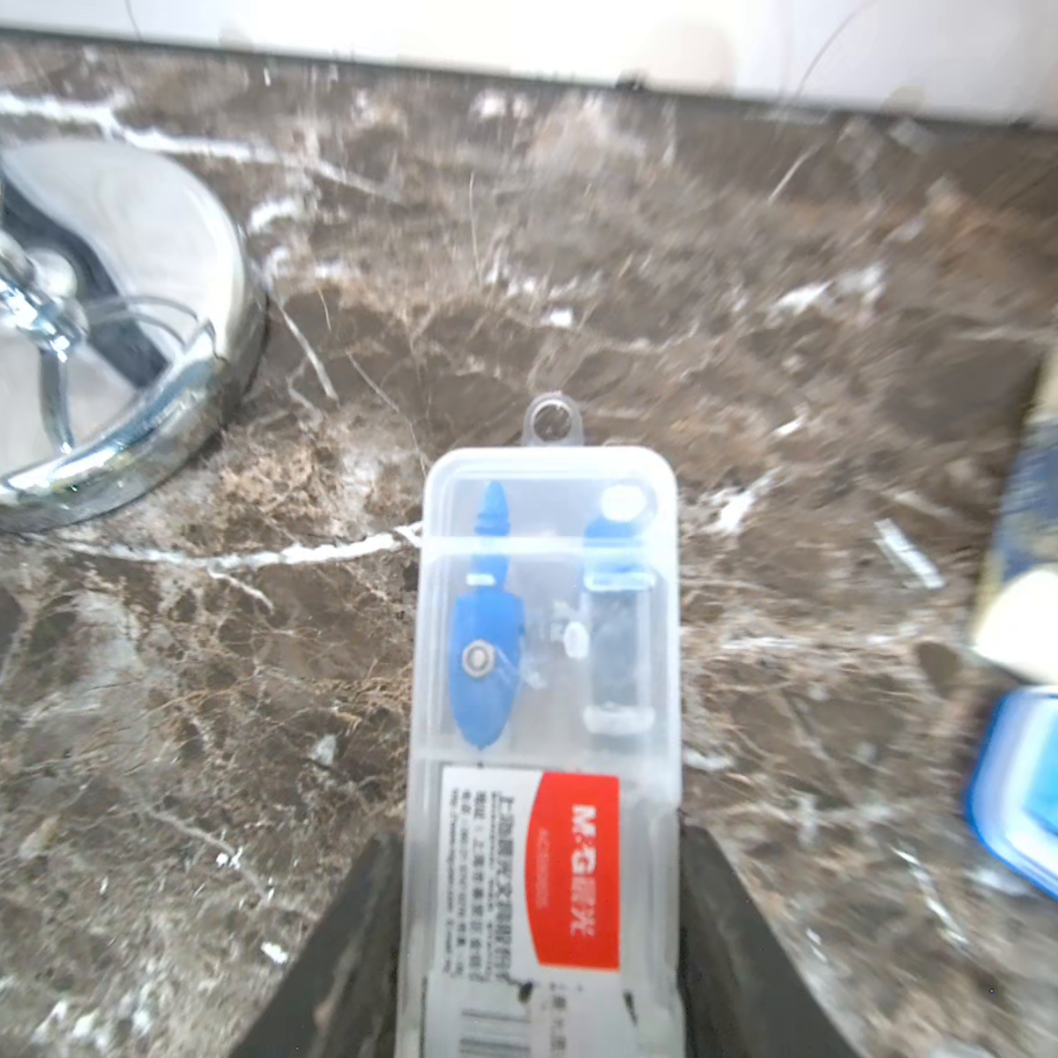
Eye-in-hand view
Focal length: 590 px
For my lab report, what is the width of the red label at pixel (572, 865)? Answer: Roughly 1.3 cm.
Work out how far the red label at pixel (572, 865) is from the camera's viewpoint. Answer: Depth: 8.2 cm.
